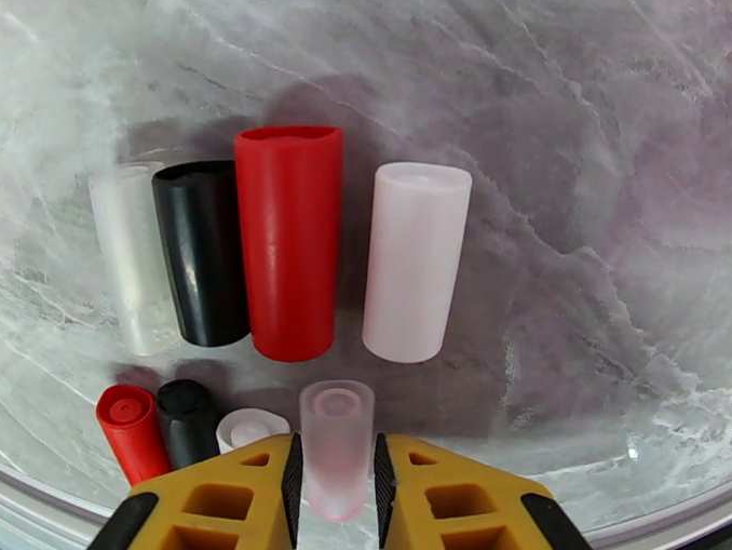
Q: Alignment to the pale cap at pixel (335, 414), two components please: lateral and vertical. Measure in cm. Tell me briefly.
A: Move 0.2 centimeters left and 0.6 centimeters up.
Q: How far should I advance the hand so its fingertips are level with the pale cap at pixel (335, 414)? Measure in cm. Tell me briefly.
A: Estimated 0.6 centimeters.
